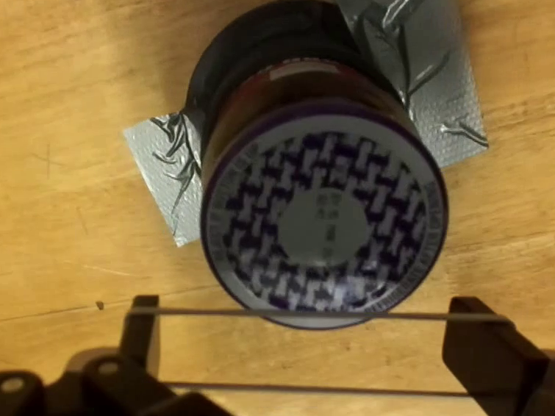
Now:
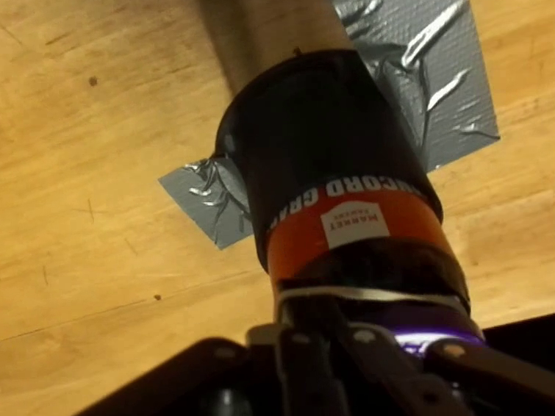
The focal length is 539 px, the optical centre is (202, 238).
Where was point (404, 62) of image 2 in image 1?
[384, 24]
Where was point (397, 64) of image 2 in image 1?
[376, 24]
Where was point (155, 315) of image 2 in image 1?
[94, 333]
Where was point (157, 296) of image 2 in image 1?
[100, 303]
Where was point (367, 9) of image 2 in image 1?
out of view
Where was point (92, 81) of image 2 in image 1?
out of view
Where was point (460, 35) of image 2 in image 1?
[440, 4]
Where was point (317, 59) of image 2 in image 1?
[297, 4]
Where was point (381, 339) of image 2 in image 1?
on the gripper
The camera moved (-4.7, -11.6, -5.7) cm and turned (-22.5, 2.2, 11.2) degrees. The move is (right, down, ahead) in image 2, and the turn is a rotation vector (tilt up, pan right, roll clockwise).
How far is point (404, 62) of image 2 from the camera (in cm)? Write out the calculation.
Match in image 1: (384, 24)
Lens distortion: small
Corrected for the turn = (384, 24) rotated by (22.5, -2.2, -11.2) degrees = (331, -323)
Disparity in y = -323 − 62 = -385 px
Pixels from centre = -323 − 238 = -561 px
Depth = (focal length × move down − pixels from centre × move ahead) / disparity = (539 × (-11.6) − (-561) × (-5.7)) / (-385) = (-6252.4 − 3197.7) / (-385) = -9450.1 / (-385) = 24.5 cm
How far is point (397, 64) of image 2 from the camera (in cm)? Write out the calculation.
Match in image 1: (376, 24)
Lens distortion: small
Corrected for the turn = (376, 24) rotated by (22.5, -2.2, -11.2) degrees = (320, -321)
Disparity in y = -321 − 64 = -385 px
Pixels from centre = -321 − 238 = -559 px
Depth = (focal length × move down − pixels from centre × move ahead) / disparity = (539 × (-11.6) − (-559) × (-5.7)) / (-385) = (-6252.4 − 3186.3) / (-385) = -9438.7 / (-385) = 24.5 cm
